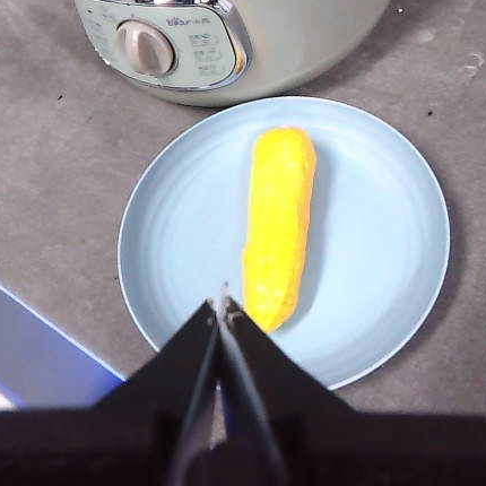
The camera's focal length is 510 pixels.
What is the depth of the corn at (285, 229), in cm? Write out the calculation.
Actual size: about 3.5 cm
Edge pixels: (248, 226), (306, 232)
Size in the image = sqrt((306 - 248)^2 + (232 - 226)^2) = 58 px
Depth = focal length * actual size / size in the image = 510 * 3.5 / 58 = 30.8 cm
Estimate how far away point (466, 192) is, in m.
0.317
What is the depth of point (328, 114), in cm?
34.7
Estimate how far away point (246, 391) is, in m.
0.088
